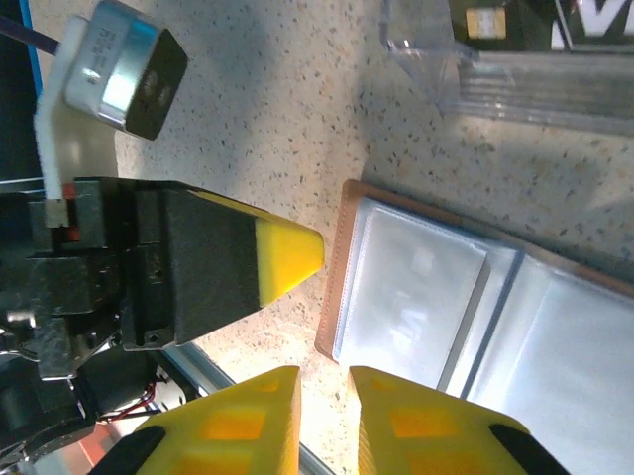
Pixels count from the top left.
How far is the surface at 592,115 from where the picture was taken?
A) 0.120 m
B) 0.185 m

A) 0.120 m

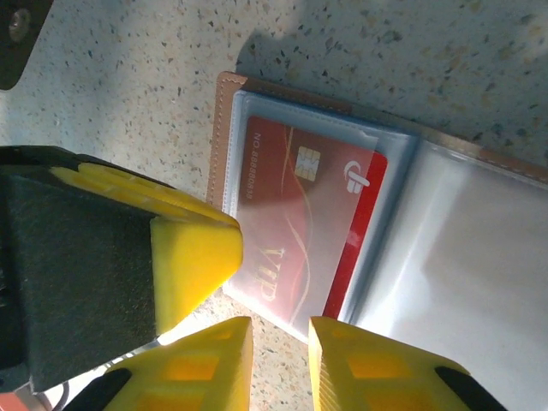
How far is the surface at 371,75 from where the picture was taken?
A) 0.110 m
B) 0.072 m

A) 0.110 m

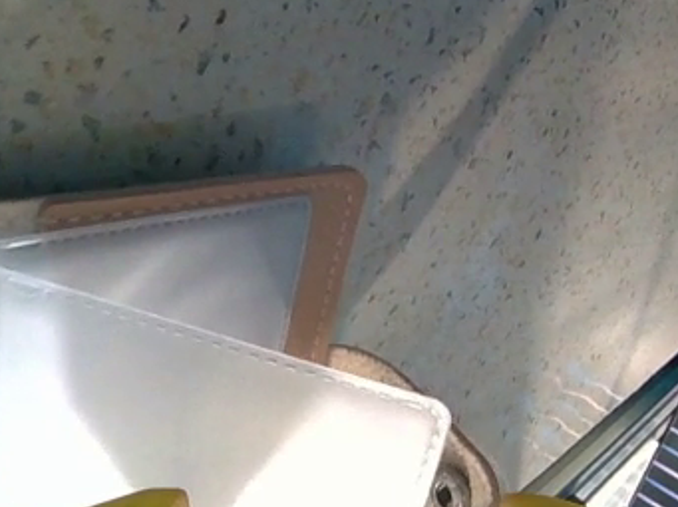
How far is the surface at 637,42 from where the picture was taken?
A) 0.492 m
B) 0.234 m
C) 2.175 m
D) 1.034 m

B) 0.234 m

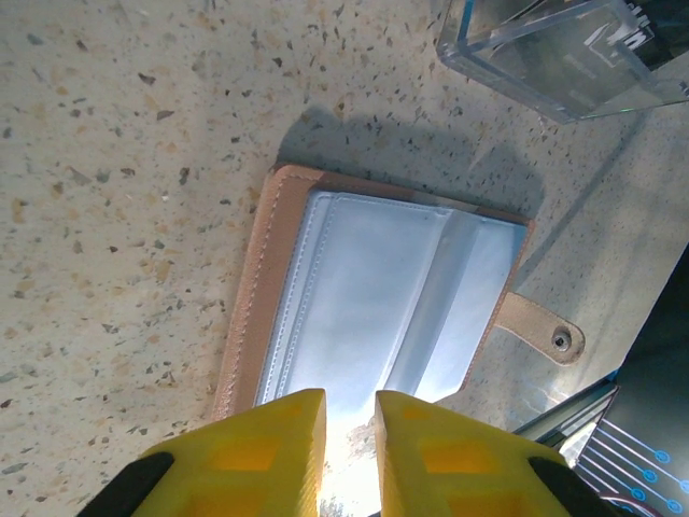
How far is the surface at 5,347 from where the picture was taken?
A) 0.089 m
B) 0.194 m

A) 0.089 m

